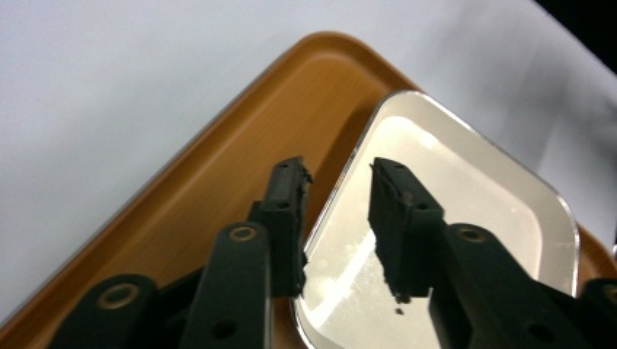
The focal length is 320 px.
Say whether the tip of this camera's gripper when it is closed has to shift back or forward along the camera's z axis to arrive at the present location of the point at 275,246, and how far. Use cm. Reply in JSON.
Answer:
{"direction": "back", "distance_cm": 3.6}

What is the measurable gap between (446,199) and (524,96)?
14.2 centimetres

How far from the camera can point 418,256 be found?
77mm

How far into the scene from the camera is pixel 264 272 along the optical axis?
0.060 m

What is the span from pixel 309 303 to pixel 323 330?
0.014m

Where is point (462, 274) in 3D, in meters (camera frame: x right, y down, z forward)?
(0.030, 0.019, 0.060)

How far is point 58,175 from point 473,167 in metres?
0.228

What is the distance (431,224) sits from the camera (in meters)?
0.074

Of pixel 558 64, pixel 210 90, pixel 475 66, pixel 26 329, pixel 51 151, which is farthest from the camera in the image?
pixel 558 64

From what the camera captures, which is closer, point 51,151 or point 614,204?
point 51,151

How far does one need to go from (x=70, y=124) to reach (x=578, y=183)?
1.105 ft

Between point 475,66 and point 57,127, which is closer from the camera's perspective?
point 57,127

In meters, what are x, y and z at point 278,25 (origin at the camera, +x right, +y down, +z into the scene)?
(-0.018, -0.093, 0.197)

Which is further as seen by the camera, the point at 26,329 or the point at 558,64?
the point at 558,64

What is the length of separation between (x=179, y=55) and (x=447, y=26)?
21.2 centimetres

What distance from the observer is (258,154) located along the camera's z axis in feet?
0.527

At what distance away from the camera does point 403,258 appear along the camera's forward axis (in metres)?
0.077

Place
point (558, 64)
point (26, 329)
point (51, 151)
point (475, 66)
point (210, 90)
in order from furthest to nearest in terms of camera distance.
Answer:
point (558, 64)
point (475, 66)
point (210, 90)
point (51, 151)
point (26, 329)

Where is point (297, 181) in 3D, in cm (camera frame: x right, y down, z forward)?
(-0.3, 0.2, 9.2)

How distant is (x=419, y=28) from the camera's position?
0.797 feet

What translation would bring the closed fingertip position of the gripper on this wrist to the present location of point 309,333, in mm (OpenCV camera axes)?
(-10, 63, 25)

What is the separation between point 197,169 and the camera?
147mm

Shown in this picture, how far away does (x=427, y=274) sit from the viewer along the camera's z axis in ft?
0.252

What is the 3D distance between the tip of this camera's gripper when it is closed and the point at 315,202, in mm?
52

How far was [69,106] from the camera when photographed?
0.461ft

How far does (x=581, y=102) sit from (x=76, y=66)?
1.264 ft

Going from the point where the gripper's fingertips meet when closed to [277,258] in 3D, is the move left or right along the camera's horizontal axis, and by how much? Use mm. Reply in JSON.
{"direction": "left", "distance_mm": 18}
